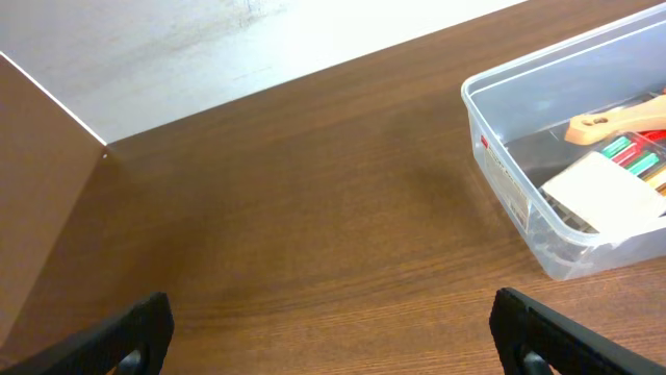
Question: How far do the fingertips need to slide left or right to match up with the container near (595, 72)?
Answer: right 25.8 cm

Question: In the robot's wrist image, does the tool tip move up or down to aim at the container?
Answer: up

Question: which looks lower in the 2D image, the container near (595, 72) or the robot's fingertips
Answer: the robot's fingertips

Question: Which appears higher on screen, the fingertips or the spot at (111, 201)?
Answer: the spot at (111, 201)

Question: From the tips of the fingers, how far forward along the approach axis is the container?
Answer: 27.6 cm

